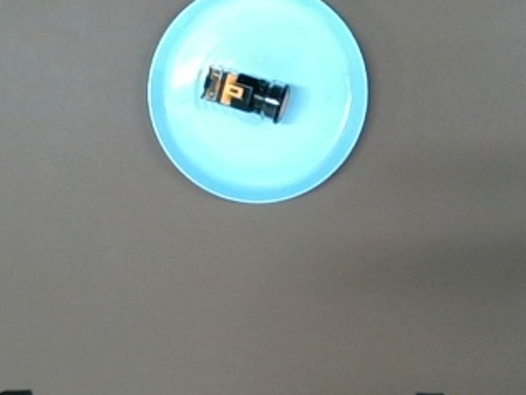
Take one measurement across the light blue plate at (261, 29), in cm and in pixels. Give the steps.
Actual size ~ 18.7 cm
Opposite edges: (148, 91), (367, 91)
Size in the image = 367 - 148 = 219 px
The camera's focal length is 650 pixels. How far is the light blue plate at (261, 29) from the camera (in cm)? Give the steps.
Depth = focal length * actual size / size in the image = 650 * 18.7 / 219 = 55.5 cm
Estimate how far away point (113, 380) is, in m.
0.602
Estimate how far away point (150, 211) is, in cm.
58.1
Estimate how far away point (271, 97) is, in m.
0.528
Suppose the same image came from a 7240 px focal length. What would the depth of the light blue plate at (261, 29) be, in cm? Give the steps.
Depth = focal length * actual size / size in the image = 7240 * 18.7 / 219 = 618.2 cm
